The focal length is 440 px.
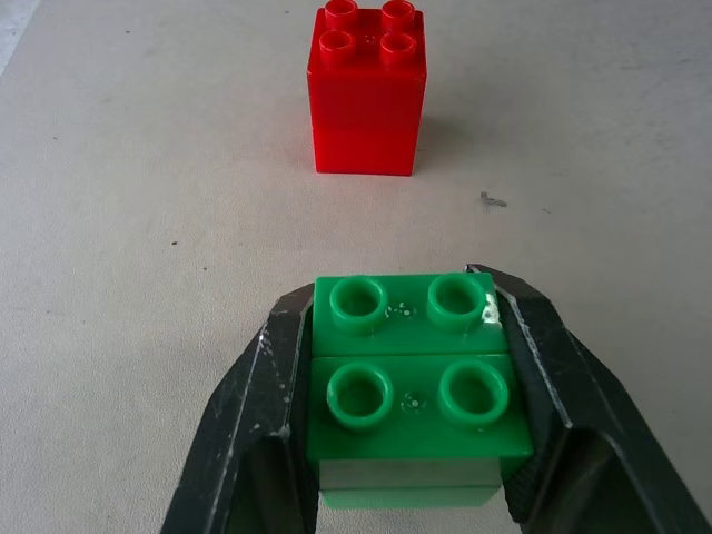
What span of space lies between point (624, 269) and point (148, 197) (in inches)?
6.00

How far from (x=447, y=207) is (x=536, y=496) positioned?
0.313ft

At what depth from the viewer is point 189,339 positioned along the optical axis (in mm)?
123

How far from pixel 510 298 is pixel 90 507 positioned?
106mm

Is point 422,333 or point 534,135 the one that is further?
point 534,135

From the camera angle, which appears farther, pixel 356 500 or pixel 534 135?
pixel 534 135

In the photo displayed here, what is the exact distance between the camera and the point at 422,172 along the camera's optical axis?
15.0 cm

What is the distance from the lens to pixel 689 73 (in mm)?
174

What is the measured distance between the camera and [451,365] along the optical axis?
2.64 inches

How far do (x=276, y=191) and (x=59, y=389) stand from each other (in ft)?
0.277

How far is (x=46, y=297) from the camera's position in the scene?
128 mm

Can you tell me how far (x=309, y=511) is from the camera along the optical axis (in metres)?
0.069

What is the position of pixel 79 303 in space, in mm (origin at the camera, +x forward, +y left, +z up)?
(127, 81, -10)

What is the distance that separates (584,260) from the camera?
0.434 feet

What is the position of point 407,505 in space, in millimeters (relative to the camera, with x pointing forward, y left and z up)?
(85, -10, -46)

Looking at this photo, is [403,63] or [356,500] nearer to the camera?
[356,500]

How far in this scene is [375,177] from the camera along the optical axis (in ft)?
0.490
